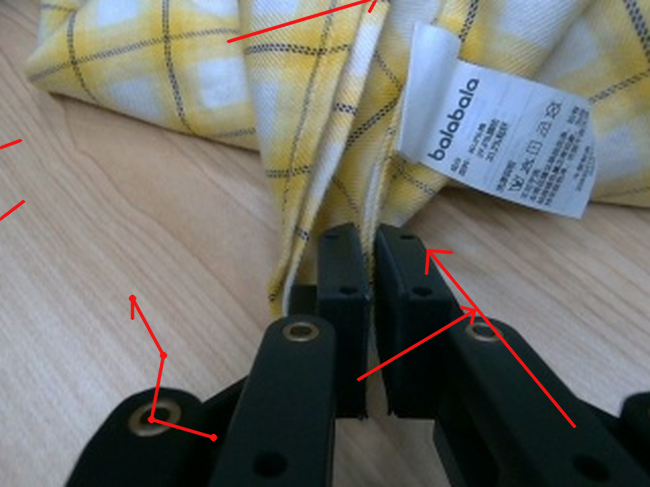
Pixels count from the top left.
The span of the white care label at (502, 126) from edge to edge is 29 millimeters.
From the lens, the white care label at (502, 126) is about 112 millimeters away.
